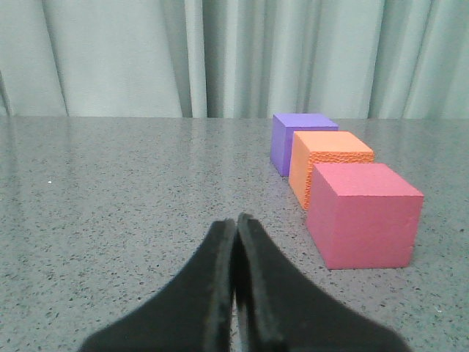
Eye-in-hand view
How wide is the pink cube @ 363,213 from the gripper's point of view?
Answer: 8.4 cm
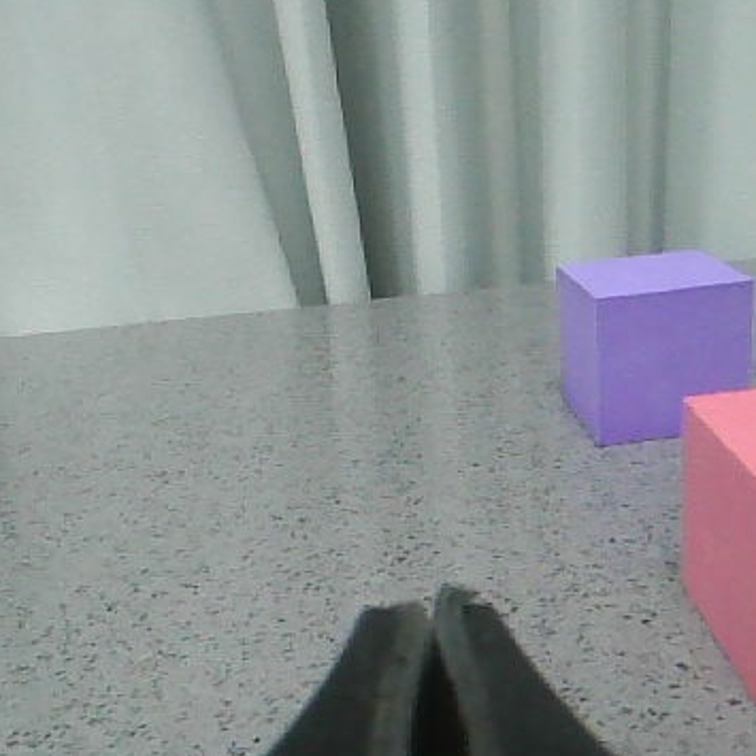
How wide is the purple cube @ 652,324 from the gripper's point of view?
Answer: 7.5 cm
